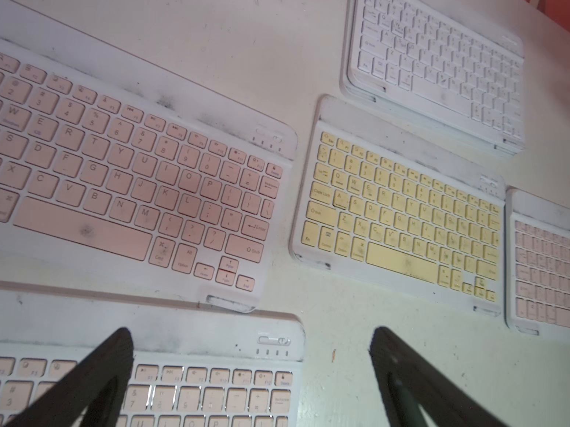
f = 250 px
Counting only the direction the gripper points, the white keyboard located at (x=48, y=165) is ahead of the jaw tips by 10 cm.
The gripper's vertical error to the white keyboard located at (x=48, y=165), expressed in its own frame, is 3 cm up.
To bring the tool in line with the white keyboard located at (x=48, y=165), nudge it left.
